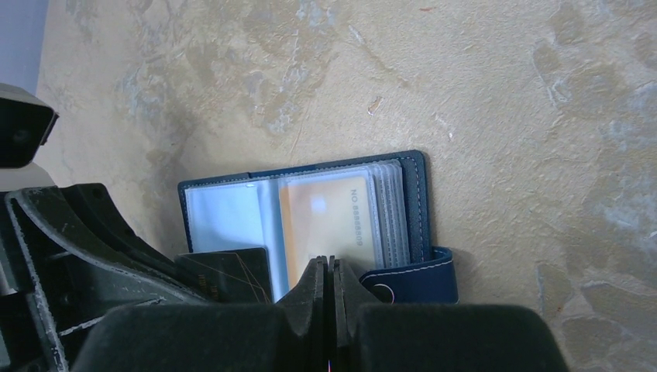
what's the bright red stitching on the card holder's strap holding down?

the stitching is whitish, not red

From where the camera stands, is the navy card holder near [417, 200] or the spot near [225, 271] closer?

That would be the navy card holder.

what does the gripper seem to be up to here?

handling cards at an open card holder

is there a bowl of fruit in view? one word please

no

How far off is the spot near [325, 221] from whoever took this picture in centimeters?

15.9 cm.

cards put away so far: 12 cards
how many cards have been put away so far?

12 cards

